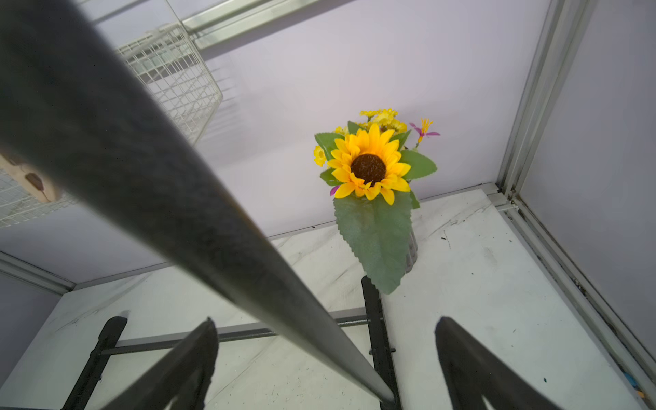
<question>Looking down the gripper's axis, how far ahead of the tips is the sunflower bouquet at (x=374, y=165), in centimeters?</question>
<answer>15.8 centimeters</answer>
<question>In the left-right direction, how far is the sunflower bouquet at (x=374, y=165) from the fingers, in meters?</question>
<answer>Right: 0.049 meters</answer>
